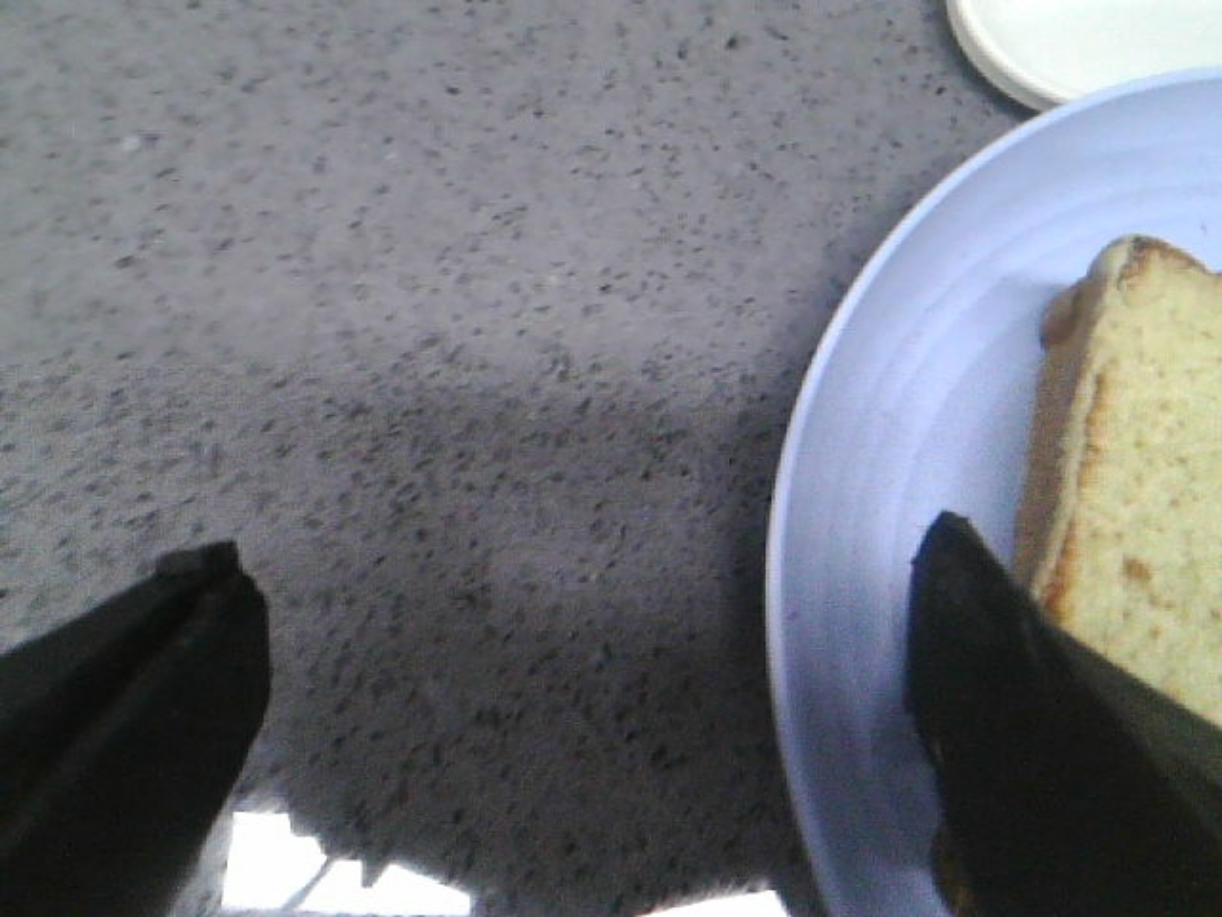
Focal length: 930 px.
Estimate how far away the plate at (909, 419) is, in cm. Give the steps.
True span ~ 15.1 cm
Edge pixels: (800, 822), (1112, 89)
Span in the image = sqrt((1112 - 800)**2 + (822 - 89)**2) = 797 px
Distance from the camera = focal length * true span / span in the image = 930 * 15.1 / 797 = 17.6 cm
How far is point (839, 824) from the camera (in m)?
0.155
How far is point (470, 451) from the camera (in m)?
0.195
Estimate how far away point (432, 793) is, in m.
0.176
